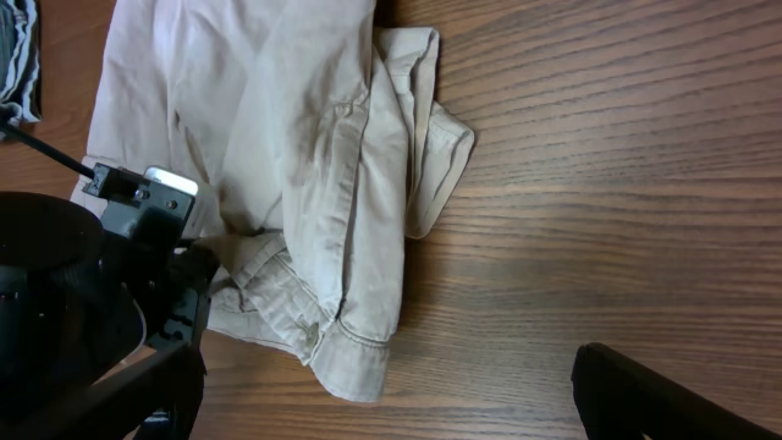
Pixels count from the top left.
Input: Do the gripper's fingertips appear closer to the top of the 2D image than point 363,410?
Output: Yes.
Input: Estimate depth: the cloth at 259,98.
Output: The depth is 12.6 inches.
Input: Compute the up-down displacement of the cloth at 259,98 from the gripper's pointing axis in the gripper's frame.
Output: Go 1.0 inches up.
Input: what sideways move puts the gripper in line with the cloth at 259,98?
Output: Just about 4.1 inches left.
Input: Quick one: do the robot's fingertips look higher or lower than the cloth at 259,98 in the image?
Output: The robot's fingertips are lower in the image.
